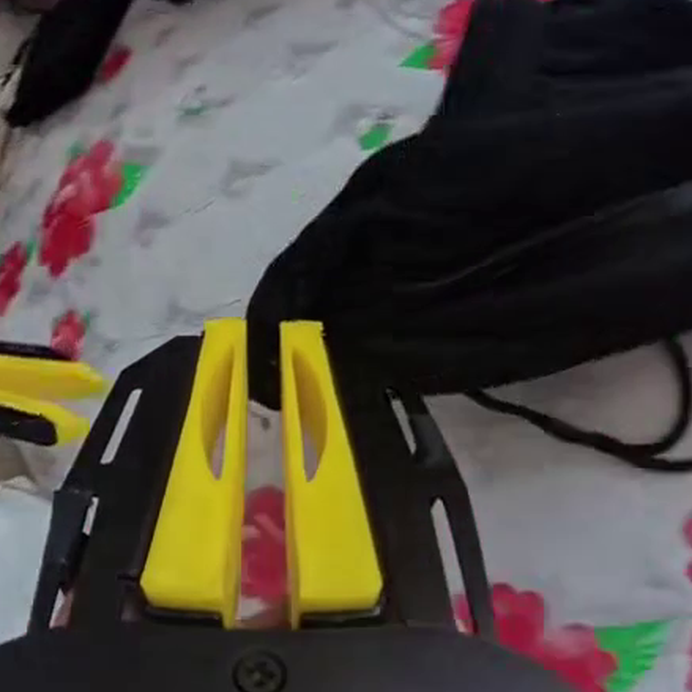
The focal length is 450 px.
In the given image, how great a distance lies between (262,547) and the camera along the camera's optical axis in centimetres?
25.7

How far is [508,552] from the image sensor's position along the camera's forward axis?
0.658 feet

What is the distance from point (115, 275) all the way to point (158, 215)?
7.5cm

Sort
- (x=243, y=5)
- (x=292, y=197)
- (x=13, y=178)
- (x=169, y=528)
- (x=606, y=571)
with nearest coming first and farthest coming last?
1. (x=169, y=528)
2. (x=606, y=571)
3. (x=292, y=197)
4. (x=243, y=5)
5. (x=13, y=178)

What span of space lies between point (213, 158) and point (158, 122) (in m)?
0.125

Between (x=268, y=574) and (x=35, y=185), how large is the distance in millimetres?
633

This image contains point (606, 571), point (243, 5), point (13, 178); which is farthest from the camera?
point (13, 178)

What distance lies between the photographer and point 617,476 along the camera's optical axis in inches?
7.43

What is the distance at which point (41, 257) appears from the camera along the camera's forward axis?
0.468 metres

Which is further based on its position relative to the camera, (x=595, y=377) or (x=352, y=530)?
(x=595, y=377)

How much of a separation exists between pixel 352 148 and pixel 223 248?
0.122m

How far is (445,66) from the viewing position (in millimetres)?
284

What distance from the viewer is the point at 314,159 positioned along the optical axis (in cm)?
30.6

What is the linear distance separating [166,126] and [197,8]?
0.655ft

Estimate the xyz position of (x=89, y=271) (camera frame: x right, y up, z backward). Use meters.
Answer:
(-0.267, 0.079, -0.410)

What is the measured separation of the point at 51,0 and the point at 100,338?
842 mm

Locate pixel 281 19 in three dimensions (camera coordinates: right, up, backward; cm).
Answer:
(-4.6, 31.7, -36.3)

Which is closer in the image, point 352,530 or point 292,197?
point 352,530

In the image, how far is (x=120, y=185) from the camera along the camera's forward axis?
416mm

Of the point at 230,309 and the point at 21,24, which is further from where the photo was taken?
the point at 21,24

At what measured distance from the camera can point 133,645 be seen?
0.044 m

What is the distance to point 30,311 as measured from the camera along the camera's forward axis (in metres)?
0.455

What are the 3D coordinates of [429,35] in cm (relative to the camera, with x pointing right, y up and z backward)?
(7.4, 22.6, -28.7)
